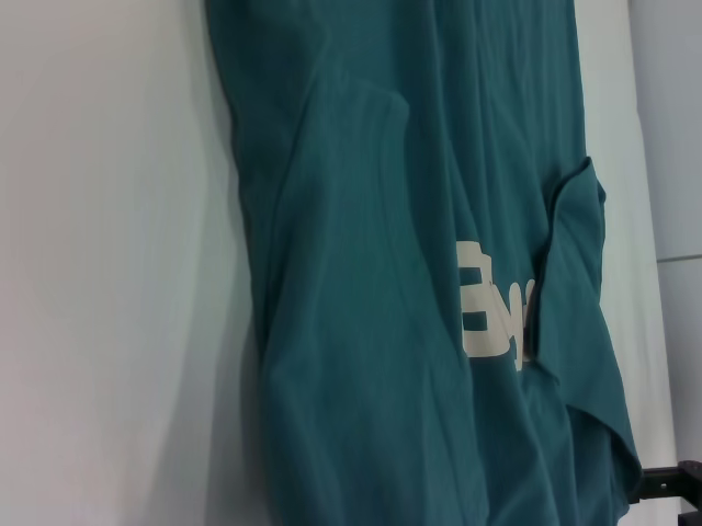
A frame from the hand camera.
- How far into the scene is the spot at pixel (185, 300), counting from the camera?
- Approx. 172 mm
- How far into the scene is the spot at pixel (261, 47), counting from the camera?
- Approx. 190 mm
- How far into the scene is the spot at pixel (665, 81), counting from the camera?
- Approx. 924 mm
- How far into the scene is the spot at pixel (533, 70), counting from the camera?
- Approx. 465 mm
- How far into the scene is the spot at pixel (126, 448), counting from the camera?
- Approx. 151 mm
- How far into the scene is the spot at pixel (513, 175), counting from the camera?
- Approx. 394 mm
